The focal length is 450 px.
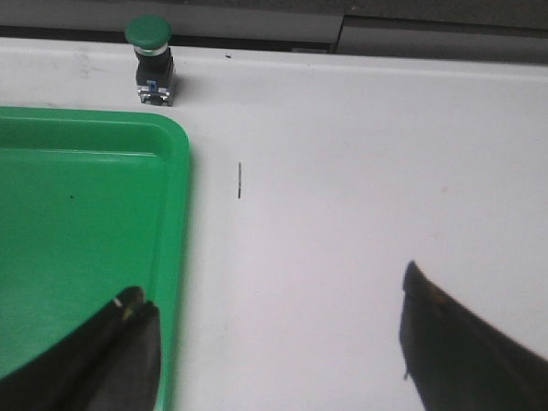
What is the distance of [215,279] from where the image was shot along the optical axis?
34.9 centimetres

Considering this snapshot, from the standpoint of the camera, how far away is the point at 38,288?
0.329 m

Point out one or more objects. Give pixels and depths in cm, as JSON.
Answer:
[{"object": "green button", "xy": [149, 59], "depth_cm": 38.5}, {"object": "white table", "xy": [363, 166], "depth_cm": 42.0}, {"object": "green tray", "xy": [69, 221], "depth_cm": 35.8}]

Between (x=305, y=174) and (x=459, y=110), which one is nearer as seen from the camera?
(x=305, y=174)

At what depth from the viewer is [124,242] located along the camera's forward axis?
354 mm

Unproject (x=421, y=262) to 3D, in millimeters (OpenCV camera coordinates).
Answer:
(121, 46, 377)

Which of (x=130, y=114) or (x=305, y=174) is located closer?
(x=130, y=114)

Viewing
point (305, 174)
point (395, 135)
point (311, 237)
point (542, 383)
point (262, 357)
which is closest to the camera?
point (542, 383)

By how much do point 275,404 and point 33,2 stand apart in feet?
1.363

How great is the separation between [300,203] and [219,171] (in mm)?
77

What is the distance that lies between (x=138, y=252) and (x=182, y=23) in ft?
0.816

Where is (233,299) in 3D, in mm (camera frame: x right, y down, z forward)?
(-31, 70, 343)

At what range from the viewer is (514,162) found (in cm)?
44.1

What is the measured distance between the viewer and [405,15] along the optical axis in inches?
17.44

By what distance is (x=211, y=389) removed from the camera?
1.016 ft

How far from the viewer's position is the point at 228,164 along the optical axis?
0.405 meters

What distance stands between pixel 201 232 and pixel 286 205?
0.077m

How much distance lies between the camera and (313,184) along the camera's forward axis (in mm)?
404
